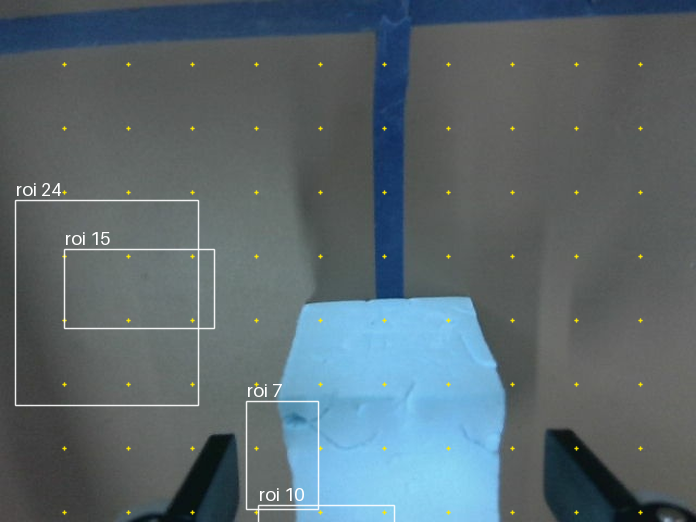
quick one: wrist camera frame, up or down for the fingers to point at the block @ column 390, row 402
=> Up
